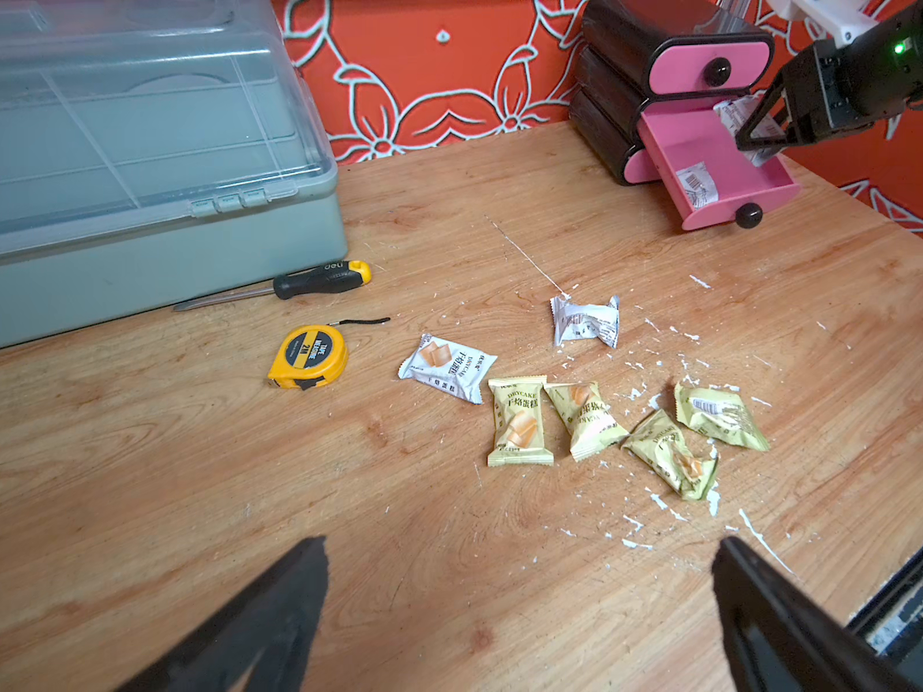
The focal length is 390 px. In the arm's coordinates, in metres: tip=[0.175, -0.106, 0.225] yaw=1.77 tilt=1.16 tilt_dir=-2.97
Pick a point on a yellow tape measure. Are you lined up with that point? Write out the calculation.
Yellow tape measure: pixel (311, 358)
Going straight down, the gripper lands at: (492, 631)
Error right in the picture ≈ -0.173 m
Error up in the picture ≈ 0.189 m
Picture right, in the arm's axes = (cos(yaw), sin(yaw)) = (cos(1.77), sin(1.77)) = (-0.198, 0.980)
Picture up, in the arm's axes = (-sin(yaw), cos(yaw)) = (-0.980, -0.198)
Move = error right * picture right + error up * picture up = -0.173 * (-0.198, 0.980) + 0.189 * (-0.980, -0.198) = (-0.151, -0.207) m
Goal = tip + move = (0.175, -0.106) + (-0.151, -0.207) = (0.024, -0.313) m
Distance to move = sqrt((-0.151)^2 + (-0.207)^2) = 0.256 m
Lined up (within 0.02 m)? 0.256 >= 0.02, so no
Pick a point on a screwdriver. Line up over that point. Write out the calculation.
Screwdriver: pixel (334, 277)
Going straight down, the gripper lands at: (492, 631)
Error right in the picture ≈ -0.180 m
Error up in the picture ≈ 0.288 m
Picture right, in the arm's axes = (cos(yaw), sin(yaw)) = (cos(1.77), sin(1.77)) = (-0.198, 0.980)
Picture up, in the arm's axes = (-sin(yaw), cos(yaw)) = (-0.980, -0.198)
Move = error right * picture right + error up * picture up = -0.180 * (-0.198, 0.980) + 0.288 * (-0.980, -0.198) = (-0.247, -0.233) m
Goal = tip + move = (0.175, -0.106) + (-0.247, -0.233) = (-0.072, -0.339) m
Distance to move = sqrt((-0.247)^2 + (-0.233)^2) = 0.340 m
Lined up before the move (within 0.02 m)? 0.340 >= 0.02, so no
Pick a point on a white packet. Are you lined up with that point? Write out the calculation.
White packet: pixel (446, 364)
Going straight down, the gripper lands at: (492, 631)
Error right in the picture ≈ -0.050 m
Error up in the picture ≈ 0.192 m
Picture right, in the arm's axes = (cos(yaw), sin(yaw)) = (cos(1.77), sin(1.77)) = (-0.198, 0.980)
Picture up, in the arm's axes = (-sin(yaw), cos(yaw)) = (-0.980, -0.198)
Move = error right * picture right + error up * picture up = -0.050 * (-0.198, 0.980) + 0.192 * (-0.980, -0.198) = (-0.178, -0.087) m
Goal = tip + move = (0.175, -0.106) + (-0.178, -0.087) = (-0.003, -0.193) m
Distance to move = sqrt((-0.178)^2 + (-0.087)^2) = 0.198 m
Lined up (within 0.02 m)? 0.198 >= 0.02, so no
